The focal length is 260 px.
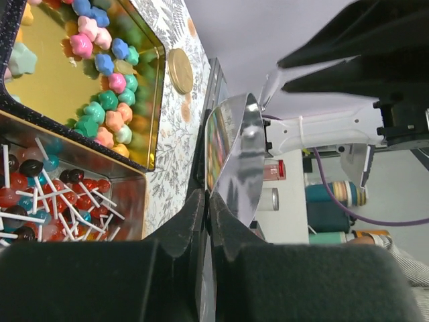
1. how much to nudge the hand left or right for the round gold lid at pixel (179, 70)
5.5 cm to the left or so.
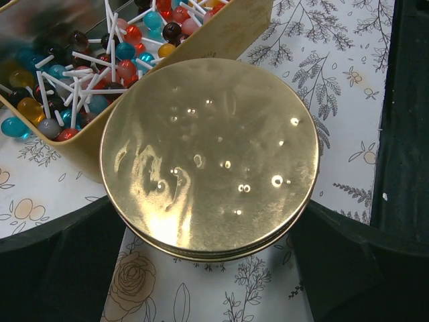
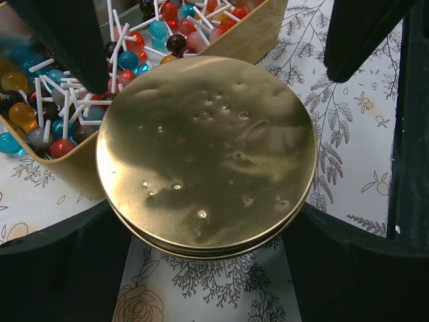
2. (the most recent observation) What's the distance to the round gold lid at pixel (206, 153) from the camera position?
Looks like 9.3 cm.
